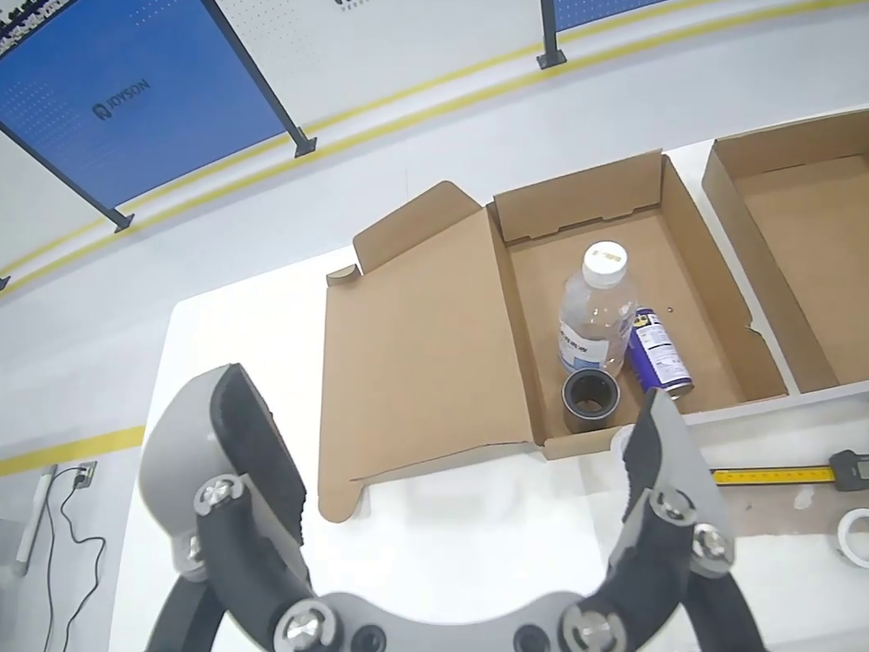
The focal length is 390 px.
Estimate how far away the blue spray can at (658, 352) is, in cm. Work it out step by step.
Real span ≈ 4.3 cm
Opposite edges: (632, 366), (673, 345)
Span in the image = sqrt((673 - 632)^2 + (366 - 345)^2) = 46 px
Depth = focal length * real span / span in the image = 390 * 4.3 / 46 = 36.5 cm
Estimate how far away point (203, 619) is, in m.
0.08
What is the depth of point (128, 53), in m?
1.80
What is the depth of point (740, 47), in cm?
169.5
